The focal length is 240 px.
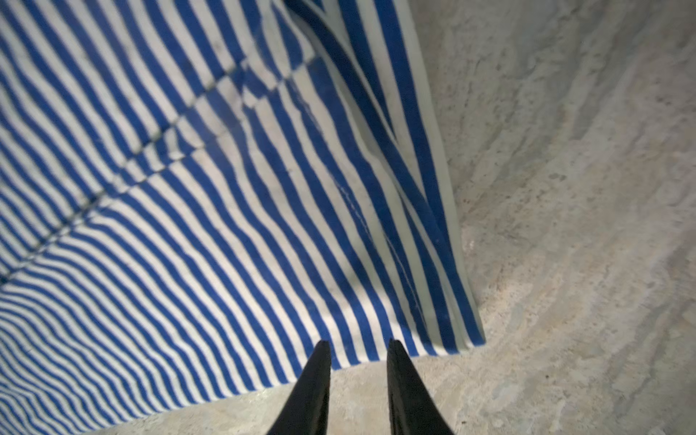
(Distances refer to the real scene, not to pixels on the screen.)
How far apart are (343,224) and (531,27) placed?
0.259ft

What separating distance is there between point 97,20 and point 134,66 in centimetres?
1.4

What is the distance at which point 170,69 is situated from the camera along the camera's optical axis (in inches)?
2.95

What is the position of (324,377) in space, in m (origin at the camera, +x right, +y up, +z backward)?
(-0.010, -0.046, -0.073)

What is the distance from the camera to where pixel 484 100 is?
77mm

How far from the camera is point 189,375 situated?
12.9cm

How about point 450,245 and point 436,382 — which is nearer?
point 450,245

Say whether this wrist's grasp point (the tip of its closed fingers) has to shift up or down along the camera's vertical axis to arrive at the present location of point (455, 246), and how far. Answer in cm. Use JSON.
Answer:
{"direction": "up", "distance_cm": 3.9}

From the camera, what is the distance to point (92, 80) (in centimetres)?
7.8

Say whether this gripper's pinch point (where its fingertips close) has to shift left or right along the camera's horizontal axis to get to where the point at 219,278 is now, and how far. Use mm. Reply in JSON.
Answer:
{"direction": "left", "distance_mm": 57}

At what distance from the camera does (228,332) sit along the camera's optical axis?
0.115 metres

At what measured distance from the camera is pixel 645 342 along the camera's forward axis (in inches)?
4.20

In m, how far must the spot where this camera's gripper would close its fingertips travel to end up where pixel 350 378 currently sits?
0.045

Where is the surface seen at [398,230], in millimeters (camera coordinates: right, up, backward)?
(15, -5, -88)

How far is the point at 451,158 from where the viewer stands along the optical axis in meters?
0.084

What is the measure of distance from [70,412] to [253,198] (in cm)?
19.2

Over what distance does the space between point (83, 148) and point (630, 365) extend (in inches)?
9.44

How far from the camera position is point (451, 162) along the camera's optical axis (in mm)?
85

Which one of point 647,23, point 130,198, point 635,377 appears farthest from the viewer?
point 635,377

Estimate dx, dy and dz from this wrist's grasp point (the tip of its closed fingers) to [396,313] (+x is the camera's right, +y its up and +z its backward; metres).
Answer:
(0.017, 0.011, -0.008)

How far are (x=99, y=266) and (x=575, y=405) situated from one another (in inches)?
9.14

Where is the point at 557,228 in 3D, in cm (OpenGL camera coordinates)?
(7.4, -0.5, -9.1)

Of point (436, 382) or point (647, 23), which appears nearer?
point (647, 23)

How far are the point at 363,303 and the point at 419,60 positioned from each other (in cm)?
8.5

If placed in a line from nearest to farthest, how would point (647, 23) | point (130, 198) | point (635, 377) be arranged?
point (647, 23), point (130, 198), point (635, 377)

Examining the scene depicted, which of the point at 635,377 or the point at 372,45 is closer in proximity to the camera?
the point at 372,45

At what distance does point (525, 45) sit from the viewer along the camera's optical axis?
71 mm
